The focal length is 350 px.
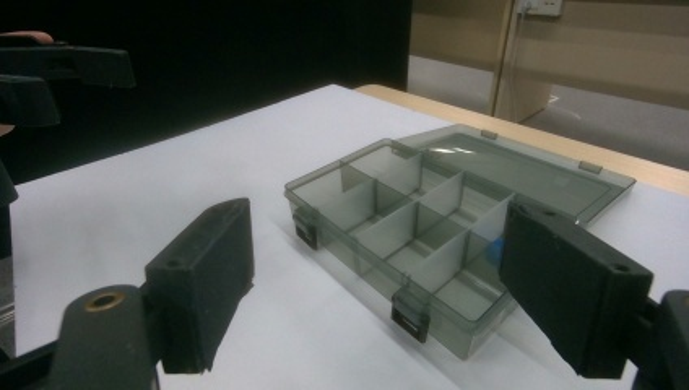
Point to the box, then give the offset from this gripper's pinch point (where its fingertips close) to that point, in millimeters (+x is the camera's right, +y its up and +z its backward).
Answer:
(423,228), offset (56, -18, -173)

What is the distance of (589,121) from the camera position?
1.997m

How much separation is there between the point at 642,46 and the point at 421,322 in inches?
57.42

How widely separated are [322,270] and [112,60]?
0.214 m

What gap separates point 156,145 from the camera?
0.497 m

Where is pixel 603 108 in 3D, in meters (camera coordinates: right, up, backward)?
(1.566, 0.529, -2.101)

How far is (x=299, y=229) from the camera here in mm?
304

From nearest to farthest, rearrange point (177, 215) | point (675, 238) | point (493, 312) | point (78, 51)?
point (493, 312) < point (78, 51) < point (675, 238) < point (177, 215)

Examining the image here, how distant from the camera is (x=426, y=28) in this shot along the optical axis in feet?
6.672

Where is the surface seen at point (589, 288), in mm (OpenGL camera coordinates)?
(43, -16, -61)

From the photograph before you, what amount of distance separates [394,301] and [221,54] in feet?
2.695

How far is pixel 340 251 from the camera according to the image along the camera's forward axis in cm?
27.7

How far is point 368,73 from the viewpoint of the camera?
1.295 metres

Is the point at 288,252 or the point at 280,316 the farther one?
the point at 288,252

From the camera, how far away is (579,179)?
34.8 cm

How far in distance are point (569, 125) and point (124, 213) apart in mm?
2245

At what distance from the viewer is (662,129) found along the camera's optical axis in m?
1.848

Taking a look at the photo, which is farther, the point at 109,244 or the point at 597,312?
the point at 109,244
